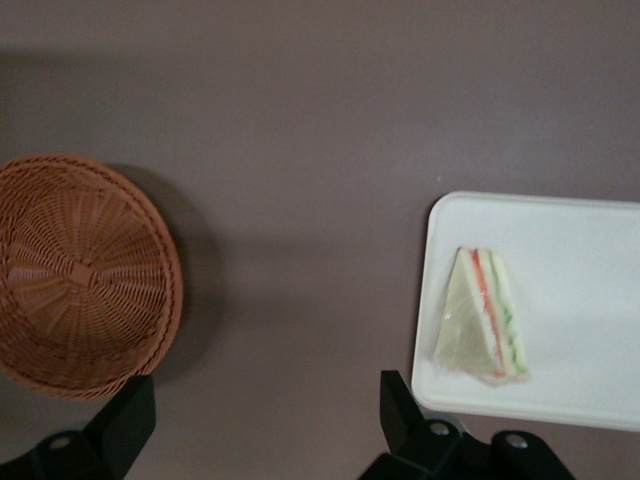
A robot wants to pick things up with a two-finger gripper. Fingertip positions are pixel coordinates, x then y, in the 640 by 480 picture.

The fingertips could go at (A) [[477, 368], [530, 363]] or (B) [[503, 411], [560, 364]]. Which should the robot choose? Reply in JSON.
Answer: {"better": "A", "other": "misses"}

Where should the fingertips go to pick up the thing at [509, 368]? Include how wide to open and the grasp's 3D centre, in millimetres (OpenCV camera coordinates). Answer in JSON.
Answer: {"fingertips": [[476, 382], [533, 336]], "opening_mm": 88, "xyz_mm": [219, 138, 465]}

